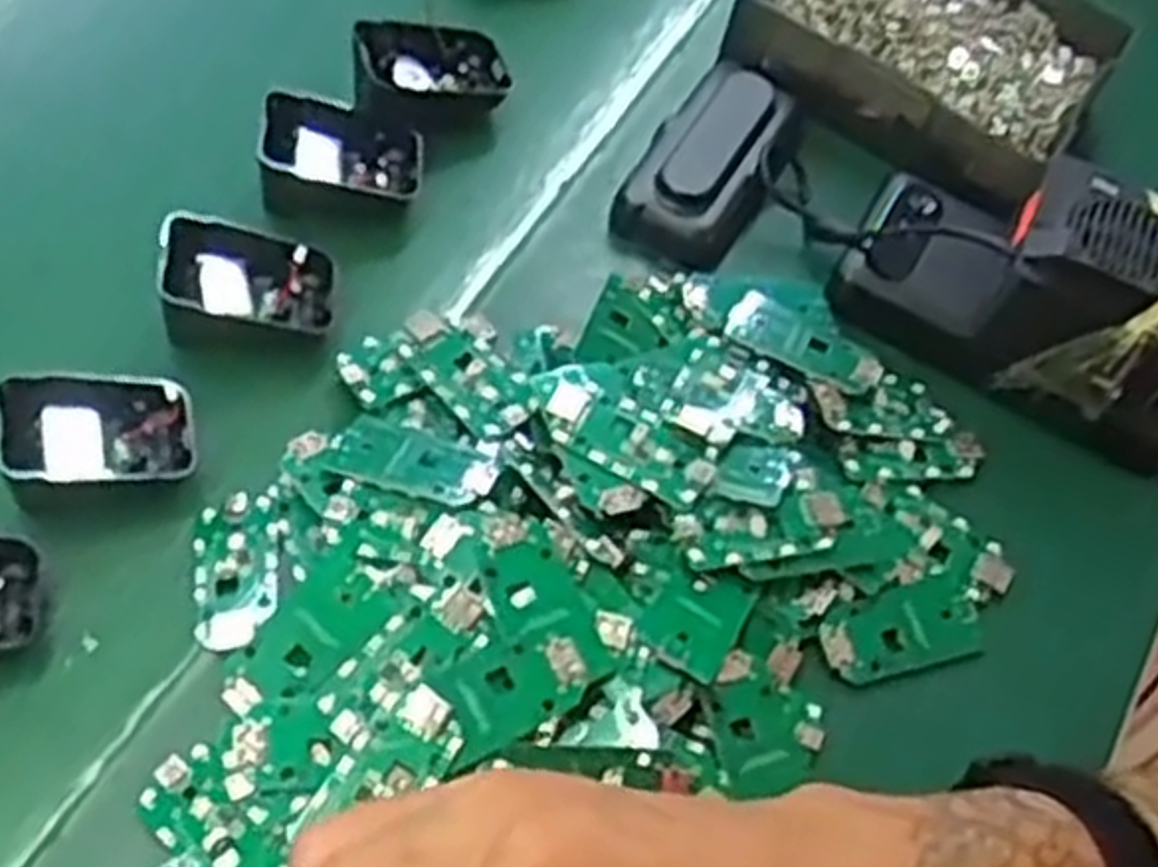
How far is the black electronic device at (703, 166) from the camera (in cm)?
60.6
